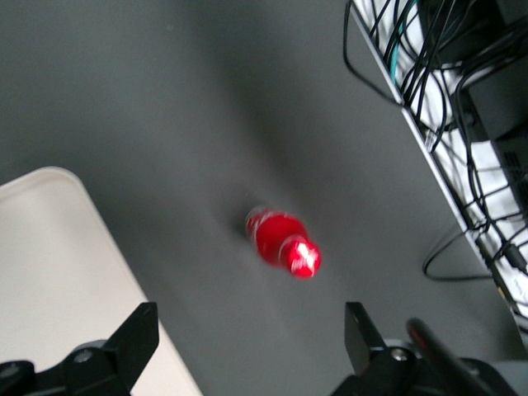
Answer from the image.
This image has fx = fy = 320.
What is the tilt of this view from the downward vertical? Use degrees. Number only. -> 11
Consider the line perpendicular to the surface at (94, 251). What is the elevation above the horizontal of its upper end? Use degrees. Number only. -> 89
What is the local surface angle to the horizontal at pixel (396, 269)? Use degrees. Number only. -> 0
